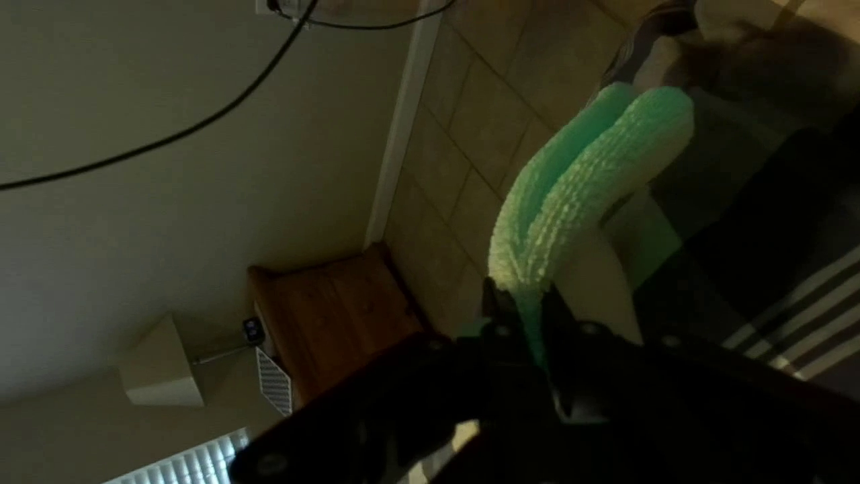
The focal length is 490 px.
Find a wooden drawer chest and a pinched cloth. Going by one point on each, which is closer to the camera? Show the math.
Wooden drawer chest: pixel (329, 316), depth ≈ 224.8 cm
Pinched cloth: pixel (590, 154), depth ≈ 16.9 cm
Depths: 16.9 < 224.8
Closer to the camera: pinched cloth
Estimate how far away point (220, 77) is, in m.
1.540
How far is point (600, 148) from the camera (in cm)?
16.9
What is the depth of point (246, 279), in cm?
228.3
